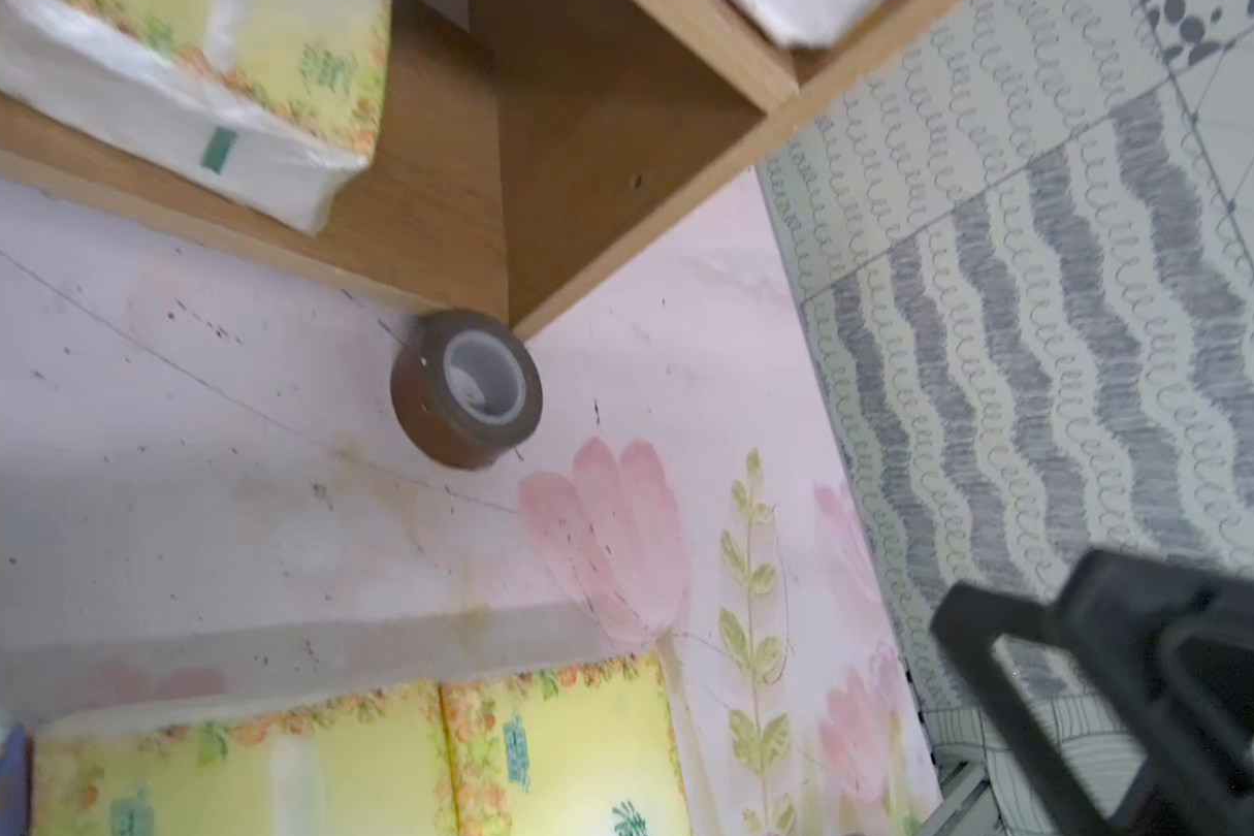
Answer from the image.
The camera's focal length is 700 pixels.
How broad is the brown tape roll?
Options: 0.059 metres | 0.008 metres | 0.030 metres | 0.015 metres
0.059 metres
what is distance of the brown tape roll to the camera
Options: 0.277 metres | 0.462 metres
0.277 metres
